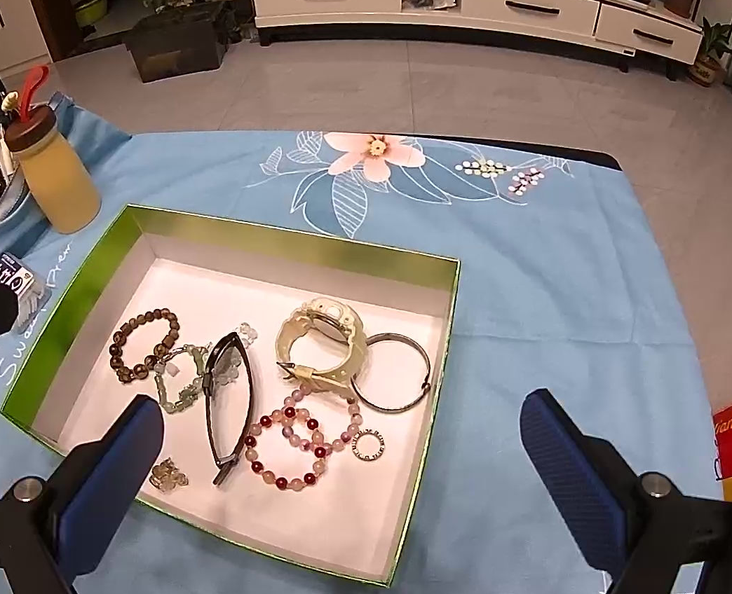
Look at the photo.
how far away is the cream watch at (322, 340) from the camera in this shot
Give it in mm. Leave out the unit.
330
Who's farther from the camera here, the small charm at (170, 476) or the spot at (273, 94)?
spot at (273, 94)
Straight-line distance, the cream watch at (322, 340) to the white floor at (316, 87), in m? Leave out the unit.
1.320
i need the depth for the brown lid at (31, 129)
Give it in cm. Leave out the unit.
30.2
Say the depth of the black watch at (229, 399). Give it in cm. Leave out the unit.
30.3
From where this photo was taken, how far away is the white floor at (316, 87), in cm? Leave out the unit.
139.1
